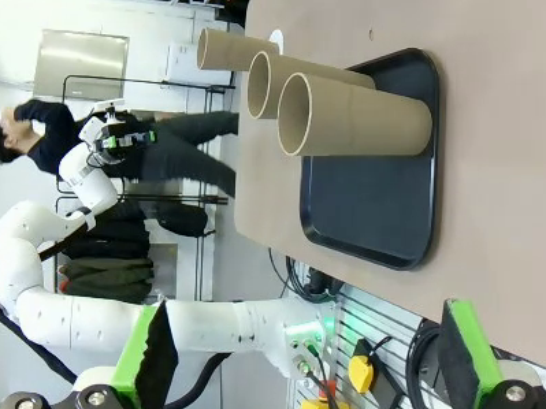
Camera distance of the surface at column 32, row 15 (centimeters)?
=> The surface at column 32, row 15 sits about 371.3 cm away.
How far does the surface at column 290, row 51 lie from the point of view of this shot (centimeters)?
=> Maybe 92.2 cm.
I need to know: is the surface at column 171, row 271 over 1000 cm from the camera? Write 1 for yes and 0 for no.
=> 0
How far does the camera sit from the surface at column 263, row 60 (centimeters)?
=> Depth: 61.7 cm.
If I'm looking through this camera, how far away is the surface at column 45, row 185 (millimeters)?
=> It's 3979 mm away.
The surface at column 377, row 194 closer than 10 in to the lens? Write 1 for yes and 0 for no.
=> 0
